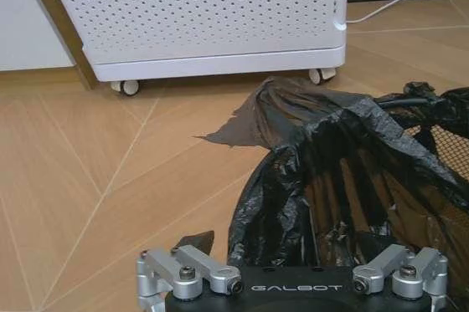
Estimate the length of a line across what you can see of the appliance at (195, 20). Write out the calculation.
Actual span ≈ 55.3 cm
Opposite edges: (71, 20), (345, 20)
Span in the image = 345 − 71 = 274 px
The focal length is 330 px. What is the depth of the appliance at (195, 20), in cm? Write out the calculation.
Distance from the camera = focal length × actual span ÷ span in the image = 330 × 55.3 ÷ 274 = 66.6 cm
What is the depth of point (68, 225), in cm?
52.4
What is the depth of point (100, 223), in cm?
52.1
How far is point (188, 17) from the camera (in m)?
0.645
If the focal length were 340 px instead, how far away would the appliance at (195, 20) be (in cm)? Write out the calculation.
Distance from the camera = focal length × actual span ÷ span in the image = 340 × 55.3 ÷ 274 = 68.6 cm
